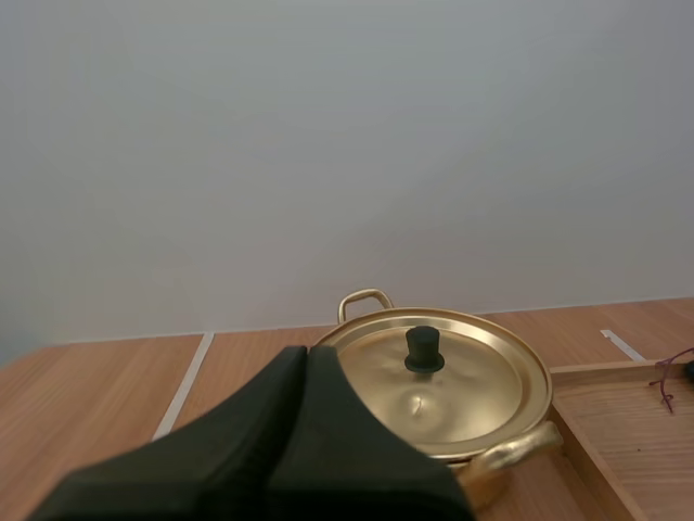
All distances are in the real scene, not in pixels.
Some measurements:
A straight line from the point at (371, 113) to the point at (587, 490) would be 36.3 cm long.
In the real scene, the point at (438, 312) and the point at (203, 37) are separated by 33.4 cm, point to point.
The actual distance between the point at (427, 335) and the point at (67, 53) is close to 41.3 cm.
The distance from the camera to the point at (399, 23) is 40.1 cm.
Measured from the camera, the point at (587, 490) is 28.1 cm away.
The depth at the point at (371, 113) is 42.9 cm.
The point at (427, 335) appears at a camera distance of 28.8 cm.
